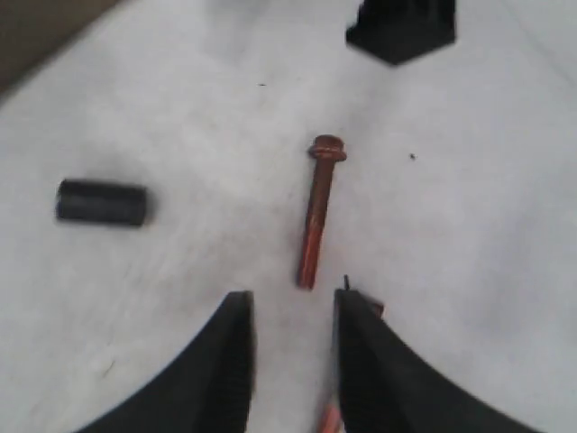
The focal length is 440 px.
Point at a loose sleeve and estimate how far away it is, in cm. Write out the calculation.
Pixel: (102, 203)
Edges: (100, 223), (104, 183)
Span in pixels = sqrt((104 - 100)**2 + (223 - 183)**2) = 40 px
Real span ~ 1.8 cm
Distance from the camera = focal length * real span / span in pixels = 440 * 1.8 / 40 = 19.8 cm
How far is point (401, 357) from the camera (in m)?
0.08
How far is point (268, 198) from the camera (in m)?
0.23
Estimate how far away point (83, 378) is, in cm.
19.0
